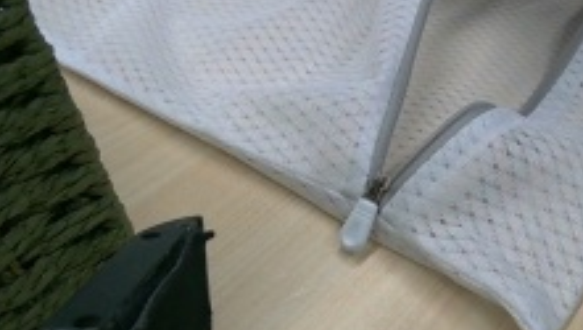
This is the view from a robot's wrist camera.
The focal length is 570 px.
### Say the depth of the spot at pixel <457, 312>. (in centimetres) Tell me briefly.
Its depth is about 19.1 centimetres.

### Say the depth of the spot at pixel <262, 228>. (in centimetres) Tell me briefly.
Its depth is about 22.0 centimetres.

### Say the depth of the spot at pixel <420, 99>. (in centimetres) Tell me briefly.
Its depth is about 27.0 centimetres.

